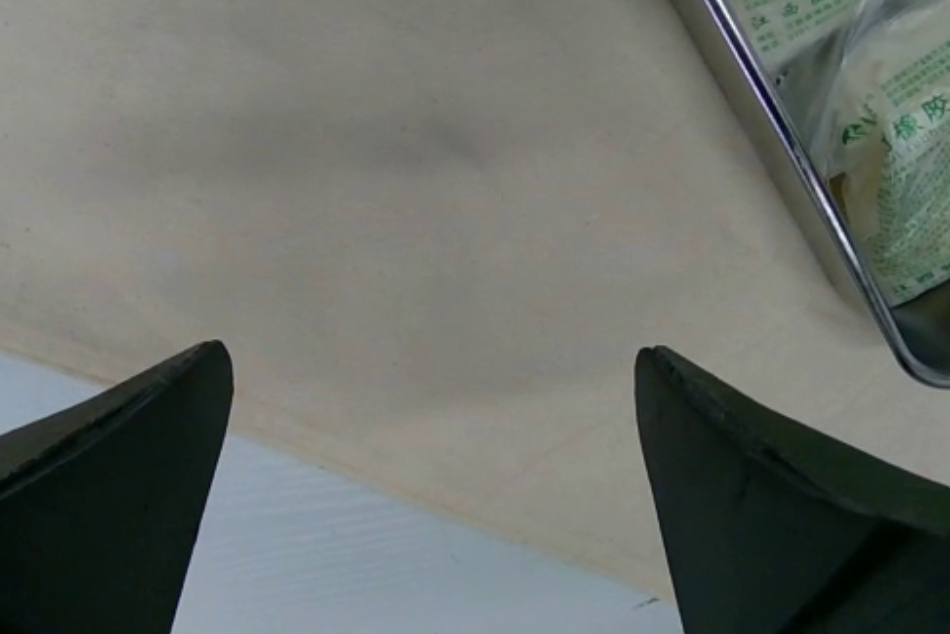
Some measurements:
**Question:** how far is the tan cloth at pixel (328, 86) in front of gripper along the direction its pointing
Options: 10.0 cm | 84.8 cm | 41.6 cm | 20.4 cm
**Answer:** 10.0 cm

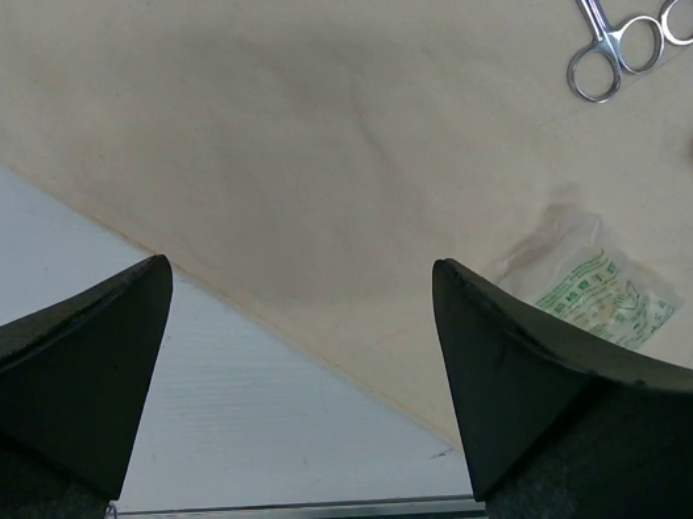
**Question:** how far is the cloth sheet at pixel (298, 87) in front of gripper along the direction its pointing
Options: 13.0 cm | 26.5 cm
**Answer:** 13.0 cm

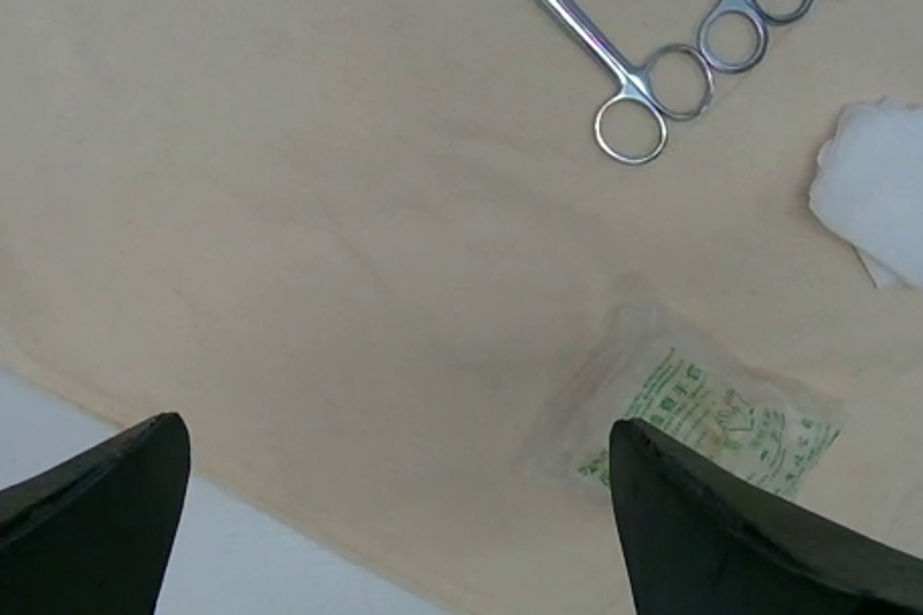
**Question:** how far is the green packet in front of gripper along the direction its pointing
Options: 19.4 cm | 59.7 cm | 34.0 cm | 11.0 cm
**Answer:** 11.0 cm

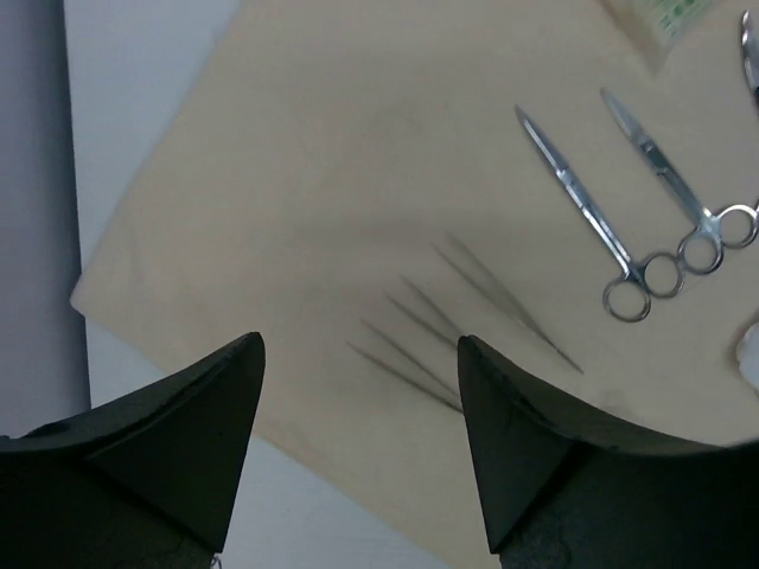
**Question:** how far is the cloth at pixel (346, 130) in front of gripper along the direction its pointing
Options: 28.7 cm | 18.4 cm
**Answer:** 18.4 cm

